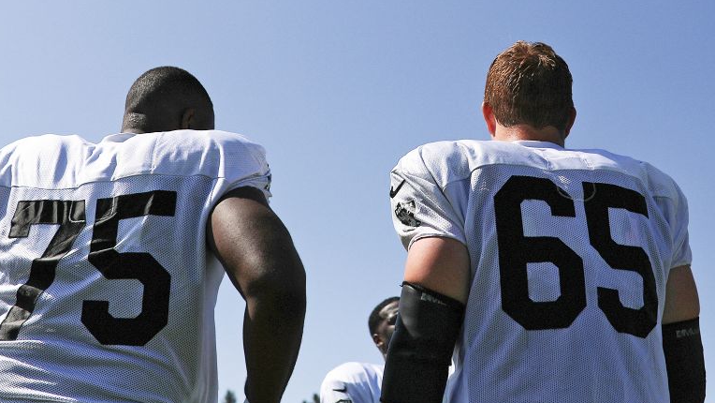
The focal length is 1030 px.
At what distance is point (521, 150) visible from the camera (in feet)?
10.1

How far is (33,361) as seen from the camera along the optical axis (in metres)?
3.19

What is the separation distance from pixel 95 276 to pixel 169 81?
3.21 feet

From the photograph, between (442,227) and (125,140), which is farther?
(125,140)

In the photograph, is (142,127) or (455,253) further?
(142,127)

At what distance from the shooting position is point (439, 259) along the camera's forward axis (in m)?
2.93

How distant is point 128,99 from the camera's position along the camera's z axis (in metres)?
3.92

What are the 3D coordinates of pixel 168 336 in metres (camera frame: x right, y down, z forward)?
(-0.57, 0.41, 3.17)

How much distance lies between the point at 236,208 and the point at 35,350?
735mm

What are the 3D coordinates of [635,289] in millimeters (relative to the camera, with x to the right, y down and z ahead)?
(803, 253, 2914)

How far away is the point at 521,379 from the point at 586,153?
2.51 feet

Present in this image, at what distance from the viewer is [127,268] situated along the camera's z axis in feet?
10.5

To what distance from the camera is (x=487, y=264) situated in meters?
2.91

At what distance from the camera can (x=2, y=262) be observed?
339 cm

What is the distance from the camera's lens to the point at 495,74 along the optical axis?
3.37 metres

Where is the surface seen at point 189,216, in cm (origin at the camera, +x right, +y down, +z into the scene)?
(-52, 5, 325)

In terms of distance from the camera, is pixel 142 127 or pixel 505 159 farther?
pixel 142 127

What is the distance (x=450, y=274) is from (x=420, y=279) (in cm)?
9

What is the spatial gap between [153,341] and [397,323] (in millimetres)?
741

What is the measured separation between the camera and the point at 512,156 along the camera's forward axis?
10.00 feet

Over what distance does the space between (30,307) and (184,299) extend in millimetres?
485
